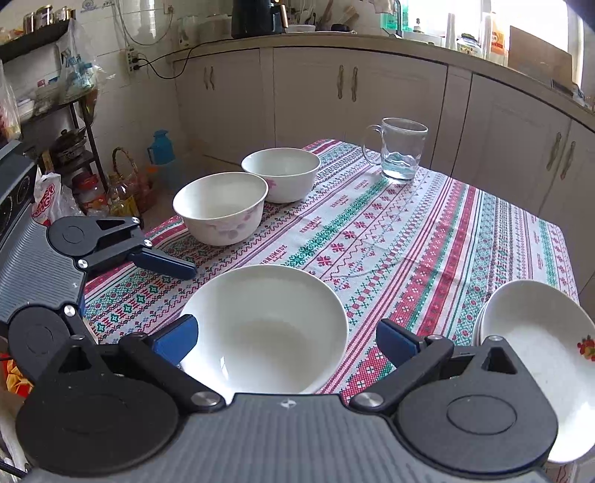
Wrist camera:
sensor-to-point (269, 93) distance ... 45 in
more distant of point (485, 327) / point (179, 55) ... point (179, 55)
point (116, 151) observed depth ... 51 in
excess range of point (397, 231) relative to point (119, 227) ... 5 in
